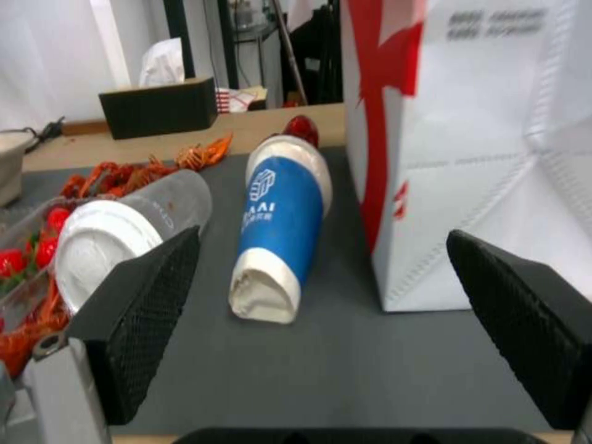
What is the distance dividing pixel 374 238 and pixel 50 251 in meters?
0.338

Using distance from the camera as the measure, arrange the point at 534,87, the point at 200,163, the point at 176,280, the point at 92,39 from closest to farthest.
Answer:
1. the point at 176,280
2. the point at 534,87
3. the point at 200,163
4. the point at 92,39

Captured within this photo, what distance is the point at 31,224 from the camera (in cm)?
35.3

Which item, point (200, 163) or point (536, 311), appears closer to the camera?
point (536, 311)

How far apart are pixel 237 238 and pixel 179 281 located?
0.818 feet

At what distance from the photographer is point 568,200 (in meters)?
0.209

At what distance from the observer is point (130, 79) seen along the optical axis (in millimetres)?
752

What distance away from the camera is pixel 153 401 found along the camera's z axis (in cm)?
21.7

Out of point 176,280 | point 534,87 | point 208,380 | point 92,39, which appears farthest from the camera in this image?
point 92,39

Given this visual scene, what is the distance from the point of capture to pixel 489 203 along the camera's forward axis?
0.696ft

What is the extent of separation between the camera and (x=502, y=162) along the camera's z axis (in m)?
0.202

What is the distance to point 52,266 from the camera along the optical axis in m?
0.282

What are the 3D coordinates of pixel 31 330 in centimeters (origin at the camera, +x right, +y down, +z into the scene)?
(-22.3, 6.8, 24.9)

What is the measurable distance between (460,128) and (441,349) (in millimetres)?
121

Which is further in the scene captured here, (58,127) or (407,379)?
(58,127)

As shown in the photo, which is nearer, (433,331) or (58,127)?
(433,331)

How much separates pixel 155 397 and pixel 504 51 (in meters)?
0.290

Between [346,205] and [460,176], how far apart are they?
18.4cm

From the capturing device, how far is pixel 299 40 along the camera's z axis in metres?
2.507

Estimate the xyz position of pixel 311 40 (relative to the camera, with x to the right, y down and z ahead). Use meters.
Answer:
(0.120, -1.137, 2.469)

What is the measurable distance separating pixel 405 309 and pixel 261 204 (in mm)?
139

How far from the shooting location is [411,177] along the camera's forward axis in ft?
0.671

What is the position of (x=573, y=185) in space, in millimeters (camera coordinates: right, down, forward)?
(191, -20, 205)
